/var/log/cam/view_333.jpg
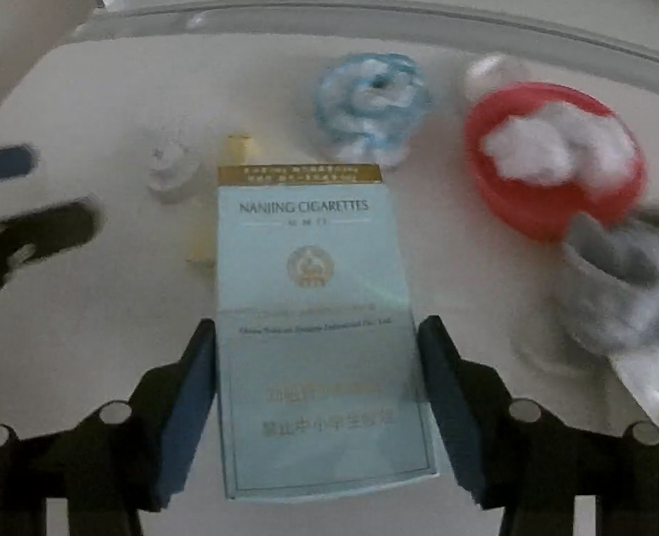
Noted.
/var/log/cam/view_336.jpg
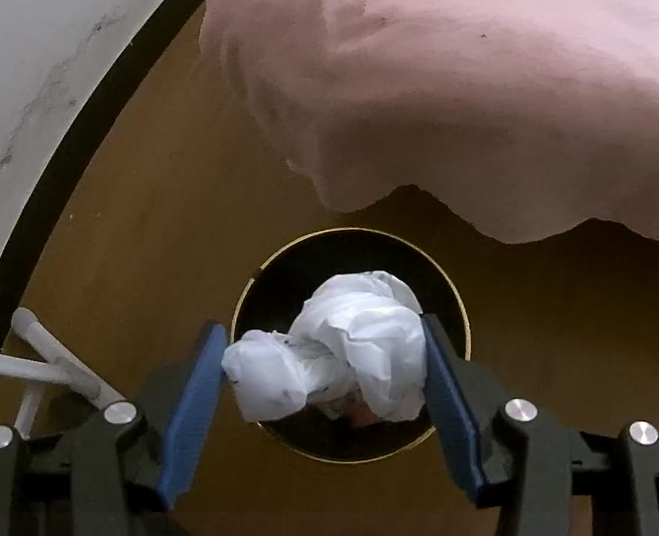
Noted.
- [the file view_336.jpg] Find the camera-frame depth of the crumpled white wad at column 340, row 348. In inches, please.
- 4.3 inches
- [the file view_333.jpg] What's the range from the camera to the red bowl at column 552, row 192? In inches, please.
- 6.2 inches
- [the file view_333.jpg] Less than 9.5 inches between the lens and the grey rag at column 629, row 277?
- yes
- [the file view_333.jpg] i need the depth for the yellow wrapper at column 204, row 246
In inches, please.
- 7.6 inches
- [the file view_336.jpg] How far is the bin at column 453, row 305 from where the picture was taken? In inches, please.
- 16.6 inches
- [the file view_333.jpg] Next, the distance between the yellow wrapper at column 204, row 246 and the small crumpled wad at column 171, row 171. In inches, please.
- 2.0 inches
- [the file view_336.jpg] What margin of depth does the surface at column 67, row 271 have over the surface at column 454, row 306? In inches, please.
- 15.5 inches
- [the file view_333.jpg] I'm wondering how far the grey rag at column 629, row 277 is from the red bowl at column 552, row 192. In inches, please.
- 2.1 inches
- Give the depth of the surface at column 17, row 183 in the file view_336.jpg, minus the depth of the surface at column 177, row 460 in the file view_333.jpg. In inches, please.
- 26.3 inches
